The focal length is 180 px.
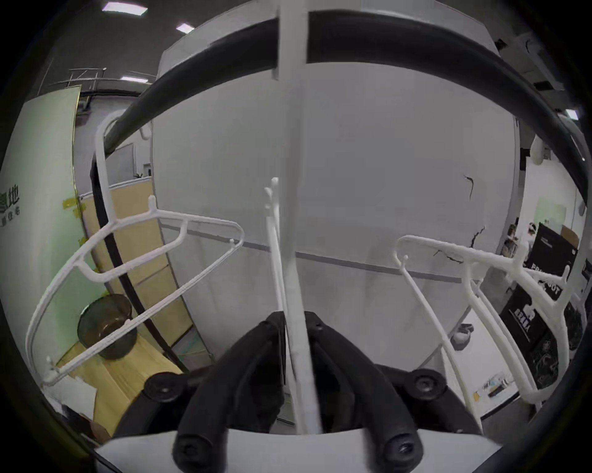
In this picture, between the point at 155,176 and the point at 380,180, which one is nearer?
the point at 380,180

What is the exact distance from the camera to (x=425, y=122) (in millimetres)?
236

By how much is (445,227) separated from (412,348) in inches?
17.05

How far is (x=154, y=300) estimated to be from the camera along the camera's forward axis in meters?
1.00

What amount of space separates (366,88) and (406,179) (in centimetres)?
20.3

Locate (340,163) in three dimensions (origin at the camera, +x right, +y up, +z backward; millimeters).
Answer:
(90, 149, -328)

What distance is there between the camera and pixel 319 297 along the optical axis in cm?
46.3

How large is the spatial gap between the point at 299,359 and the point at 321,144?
0.36 m

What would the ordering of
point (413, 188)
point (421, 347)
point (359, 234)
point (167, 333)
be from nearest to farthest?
point (413, 188) → point (359, 234) → point (421, 347) → point (167, 333)

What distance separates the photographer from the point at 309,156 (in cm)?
34.2

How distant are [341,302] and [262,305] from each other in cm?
26.3

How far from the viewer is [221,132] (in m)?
0.38

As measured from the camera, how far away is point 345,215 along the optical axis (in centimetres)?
36.4

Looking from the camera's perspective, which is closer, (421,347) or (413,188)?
(413,188)

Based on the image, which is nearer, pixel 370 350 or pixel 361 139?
pixel 361 139

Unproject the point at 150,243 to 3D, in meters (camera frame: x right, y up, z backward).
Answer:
(-1.013, -0.043, -0.943)

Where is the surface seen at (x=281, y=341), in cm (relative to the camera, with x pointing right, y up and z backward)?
(-0.8, -5.4, -8.0)

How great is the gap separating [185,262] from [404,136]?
2.682 feet

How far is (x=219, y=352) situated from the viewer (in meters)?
0.90

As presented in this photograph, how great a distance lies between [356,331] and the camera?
47.0 cm

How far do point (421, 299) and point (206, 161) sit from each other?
69.9cm

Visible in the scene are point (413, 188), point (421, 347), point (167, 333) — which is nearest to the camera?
point (413, 188)

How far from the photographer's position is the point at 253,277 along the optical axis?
1.690 feet
